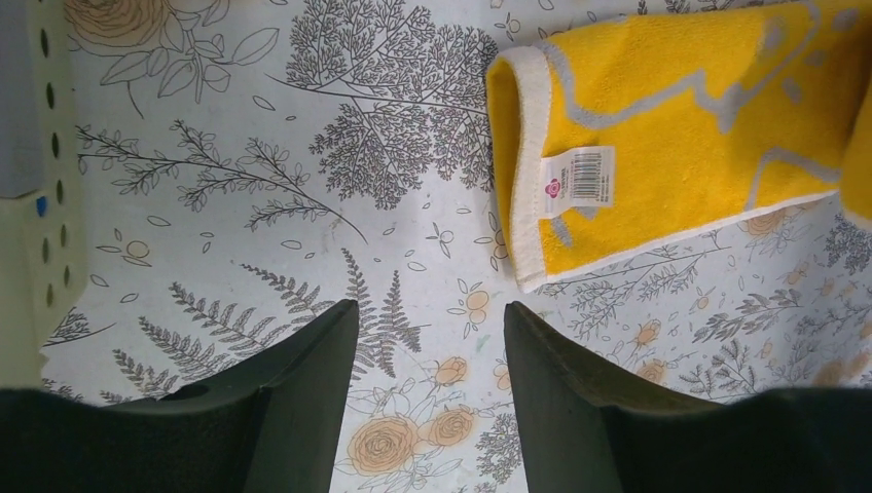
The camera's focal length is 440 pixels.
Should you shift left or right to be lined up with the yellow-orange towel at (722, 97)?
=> right
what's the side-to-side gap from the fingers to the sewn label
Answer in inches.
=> 2.8 right
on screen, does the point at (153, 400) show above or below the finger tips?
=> below
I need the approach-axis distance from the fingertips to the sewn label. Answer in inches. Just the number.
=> 3.4
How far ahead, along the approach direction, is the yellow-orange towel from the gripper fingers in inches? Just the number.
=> 5.3
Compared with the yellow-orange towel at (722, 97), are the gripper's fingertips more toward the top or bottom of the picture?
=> bottom
